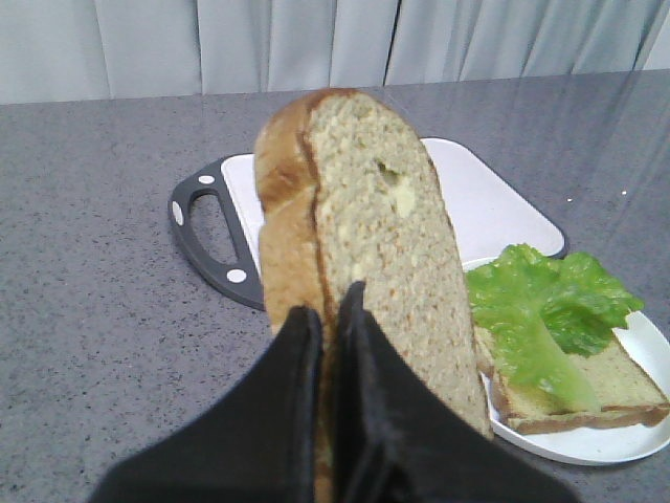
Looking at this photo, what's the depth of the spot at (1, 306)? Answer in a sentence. In this image, the depth of the spot at (1, 306) is roughly 14.6 inches.
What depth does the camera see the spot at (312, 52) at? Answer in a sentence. From the viewpoint of this photo, the spot at (312, 52) is 29.1 inches away.
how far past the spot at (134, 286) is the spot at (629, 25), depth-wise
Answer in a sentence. Relative to the spot at (134, 286), the spot at (629, 25) is further back by 20.3 inches.
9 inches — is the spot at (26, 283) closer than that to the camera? No
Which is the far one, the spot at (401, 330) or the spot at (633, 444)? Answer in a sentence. Of the spot at (401, 330) and the spot at (633, 444), the camera is farther from the spot at (633, 444).
